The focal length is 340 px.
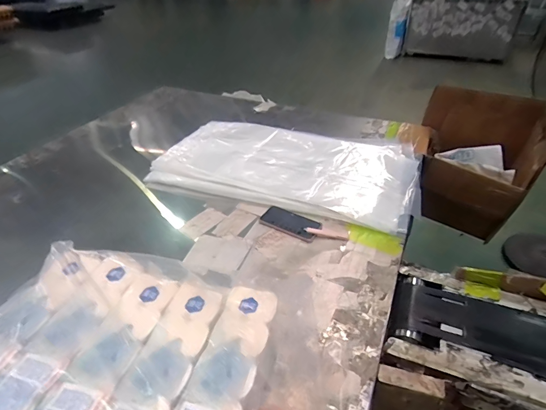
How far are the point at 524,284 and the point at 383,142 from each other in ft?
2.21

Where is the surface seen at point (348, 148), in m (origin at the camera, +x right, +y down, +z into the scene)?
(0.271, -0.202, 1.225)

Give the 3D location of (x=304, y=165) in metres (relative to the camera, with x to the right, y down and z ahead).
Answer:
(0.106, -0.132, 1.144)

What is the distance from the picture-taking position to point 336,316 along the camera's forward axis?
71.5cm

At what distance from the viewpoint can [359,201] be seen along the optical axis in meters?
0.98

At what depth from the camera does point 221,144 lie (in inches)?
50.13

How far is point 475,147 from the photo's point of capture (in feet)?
4.31

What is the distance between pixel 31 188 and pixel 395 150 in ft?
4.03

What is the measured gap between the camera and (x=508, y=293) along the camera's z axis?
74.3cm

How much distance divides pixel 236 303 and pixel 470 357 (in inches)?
17.61

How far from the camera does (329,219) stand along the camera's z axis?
3.087ft

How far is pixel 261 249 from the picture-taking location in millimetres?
876

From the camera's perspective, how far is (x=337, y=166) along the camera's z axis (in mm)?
1160

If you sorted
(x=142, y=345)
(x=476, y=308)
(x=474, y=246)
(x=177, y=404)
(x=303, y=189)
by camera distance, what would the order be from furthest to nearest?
(x=474, y=246)
(x=303, y=189)
(x=476, y=308)
(x=142, y=345)
(x=177, y=404)

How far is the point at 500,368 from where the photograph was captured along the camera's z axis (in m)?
0.61

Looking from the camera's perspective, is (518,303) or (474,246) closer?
(518,303)

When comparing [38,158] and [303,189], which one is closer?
[303,189]

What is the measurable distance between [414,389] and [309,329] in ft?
0.69

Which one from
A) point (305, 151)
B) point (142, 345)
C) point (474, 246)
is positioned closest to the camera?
point (142, 345)

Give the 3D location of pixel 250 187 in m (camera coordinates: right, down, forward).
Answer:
(-0.069, -0.054, 1.060)

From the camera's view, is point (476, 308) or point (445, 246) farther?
point (445, 246)

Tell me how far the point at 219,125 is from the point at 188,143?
181 millimetres

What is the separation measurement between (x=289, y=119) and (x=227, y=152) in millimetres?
382
